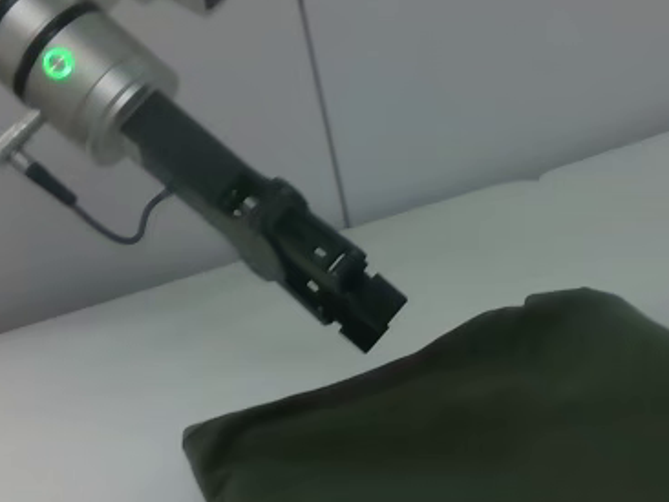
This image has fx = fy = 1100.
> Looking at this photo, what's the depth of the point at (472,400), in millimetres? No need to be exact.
537 mm
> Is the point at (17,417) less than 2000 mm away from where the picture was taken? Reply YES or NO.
YES
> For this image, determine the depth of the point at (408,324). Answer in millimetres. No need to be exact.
667 mm
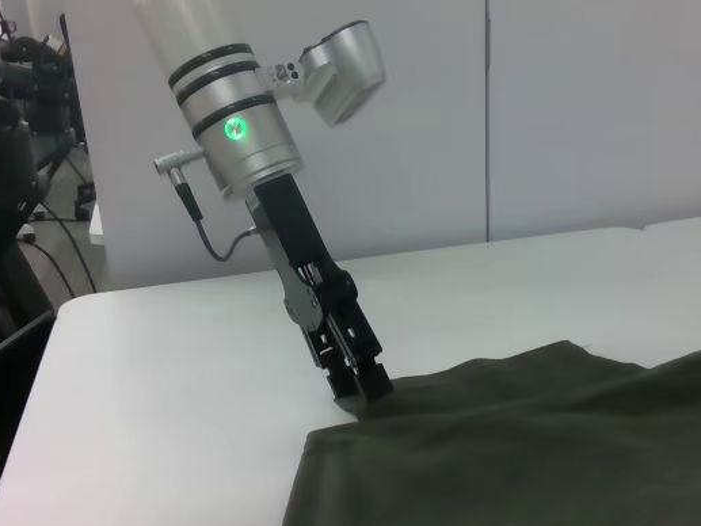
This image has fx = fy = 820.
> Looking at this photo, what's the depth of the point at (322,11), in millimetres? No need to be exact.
794 mm
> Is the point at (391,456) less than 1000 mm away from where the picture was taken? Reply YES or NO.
YES
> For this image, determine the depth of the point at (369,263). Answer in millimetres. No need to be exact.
831 mm
